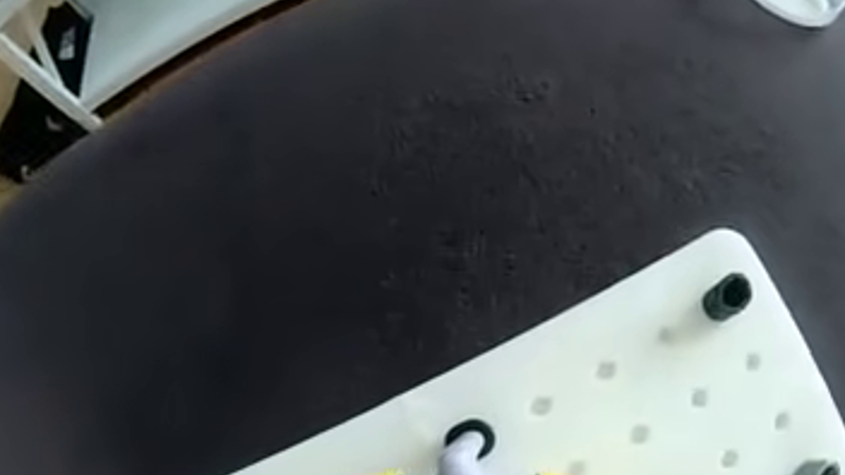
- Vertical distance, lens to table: 0.14 m
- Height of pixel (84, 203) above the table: 0.00 m
